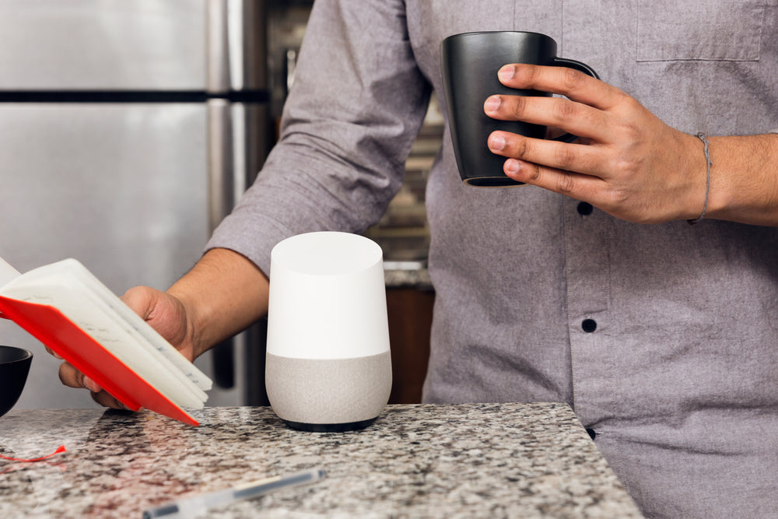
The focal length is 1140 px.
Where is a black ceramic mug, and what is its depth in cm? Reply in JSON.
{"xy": [484, 82], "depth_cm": 80.2}
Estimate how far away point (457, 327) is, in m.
1.13
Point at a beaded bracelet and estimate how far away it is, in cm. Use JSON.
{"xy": [707, 181], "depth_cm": 86.0}
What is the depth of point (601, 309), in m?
1.03
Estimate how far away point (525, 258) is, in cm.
106.5
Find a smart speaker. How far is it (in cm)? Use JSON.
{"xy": [327, 331], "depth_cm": 77.3}
